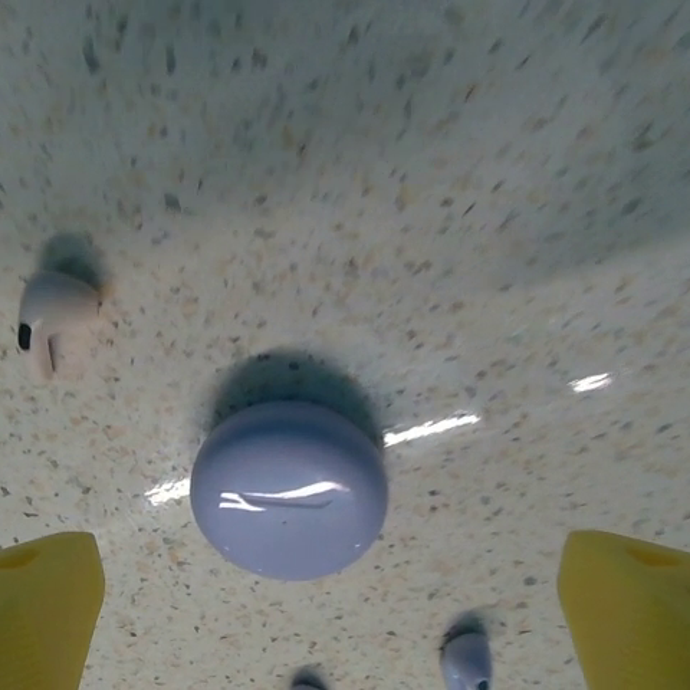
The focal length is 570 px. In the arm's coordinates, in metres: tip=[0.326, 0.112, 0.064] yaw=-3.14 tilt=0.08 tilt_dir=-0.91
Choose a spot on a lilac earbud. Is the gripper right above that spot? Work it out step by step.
Lilac earbud: at (466, 659)
Going straight down, the gripper lands at: (336, 439)
Offset right in the image ~ 0.039 m
Offset up in the image ~ -0.083 m
Image right, in the arm's axes = (cos(yaw), sin(yaw)) = (cos(-3.14), sin(-3.14)) = (-1.000, -0.002)
Image up, in the arm's axes = (-sin(yaw), cos(yaw)) = (0.002, -1.000)
Move = offset right * image right + offset up * image up = 0.039 * (-1.000, -0.002) + (-0.083) * (0.002, -1.000) = (-0.039, 0.083) m
New position = tip + move = (0.326, 0.112) + (-0.039, 0.083) = (0.287, 0.195) m
Length of the move = sqrt((-0.039)**2 + 0.083**2) = 0.092 m
Lined up (within 0.02 m)? 0.092 >= 0.02, so no
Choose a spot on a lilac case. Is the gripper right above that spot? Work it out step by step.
Lilac case: at (288, 489)
Going straight down, the gripper lands at: (336, 439)
Offset right in the image ~ -0.011 m
Offset up in the image ~ -0.012 m
Image right, in the arm's axes = (cos(yaw), sin(yaw)) = (cos(-3.14), sin(-3.14)) = (-1.000, -0.002)
Image up, in the arm's axes = (-sin(yaw), cos(yaw)) = (0.002, -1.000)
Move = offset right * image right + offset up * image up = -0.011 * (-1.000, -0.002) + (-0.012) * (0.002, -1.000) = (0.011, 0.012) m
New position = tip + move = (0.326, 0.112) + (0.011, 0.012) = (0.337, 0.124) m
Length of the move = sqrt(0.011**2 + 0.012**2) = 0.016 m
Lined up (within 0.02 m)? 0.016 < 0.02, so yes
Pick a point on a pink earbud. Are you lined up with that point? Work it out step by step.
Pink earbud: at (53, 319)
Going straight down, the gripper lands at: (336, 439)
Offset right in the image ~ -0.063 m
Offset up in the image ~ 0.027 m
Image right, in the arm's axes = (cos(yaw), sin(yaw)) = (cos(-3.14), sin(-3.14)) = (-1.000, -0.002)
Image up, in the arm's axes = (-sin(yaw), cos(yaw)) = (0.002, -1.000)
Move = offset right * image right + offset up * image up = -0.063 * (-1.000, -0.002) + 0.027 * (0.002, -1.000) = (0.063, -0.027) m
New position = tip + move = (0.326, 0.112) + (0.063, -0.027) = (0.389, 0.085) m
Length of the move = sqrt(0.063**2 + (-0.027)**2) = 0.069 m
Lined up (within 0.02 m)? 0.069 >= 0.02, so no
